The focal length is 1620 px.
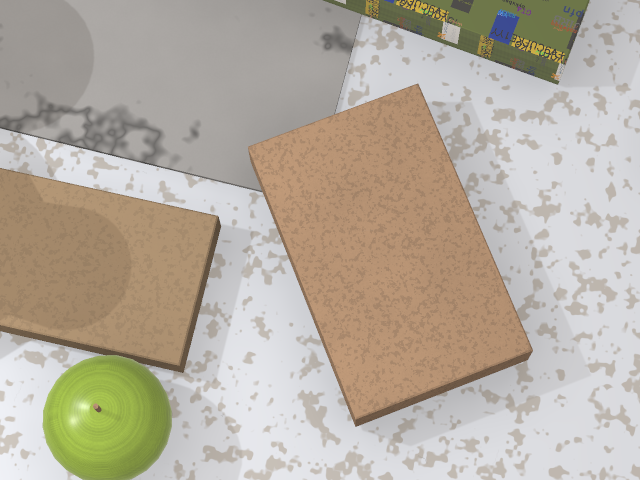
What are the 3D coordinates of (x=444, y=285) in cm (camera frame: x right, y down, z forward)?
(6.2, 2.2, 80.3)

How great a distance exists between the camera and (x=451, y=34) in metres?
0.847

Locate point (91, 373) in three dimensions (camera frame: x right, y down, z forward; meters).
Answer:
(-0.108, 0.063, 0.770)

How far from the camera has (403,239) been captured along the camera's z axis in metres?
0.809

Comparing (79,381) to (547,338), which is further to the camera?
(547,338)

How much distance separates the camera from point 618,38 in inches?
34.11

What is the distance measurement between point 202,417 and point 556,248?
0.659 ft

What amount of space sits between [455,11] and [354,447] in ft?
0.750

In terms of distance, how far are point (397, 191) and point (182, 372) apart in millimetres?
142

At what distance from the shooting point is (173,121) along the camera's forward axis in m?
0.855

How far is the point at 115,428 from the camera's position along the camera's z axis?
0.760m

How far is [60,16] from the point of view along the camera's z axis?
87.2 centimetres

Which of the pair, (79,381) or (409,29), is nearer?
(79,381)

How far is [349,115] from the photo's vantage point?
0.827 m

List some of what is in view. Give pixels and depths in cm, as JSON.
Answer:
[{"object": "box", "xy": [388, 254], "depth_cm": 80.7}]

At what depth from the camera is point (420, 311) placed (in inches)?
31.47

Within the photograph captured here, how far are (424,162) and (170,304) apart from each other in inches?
5.75
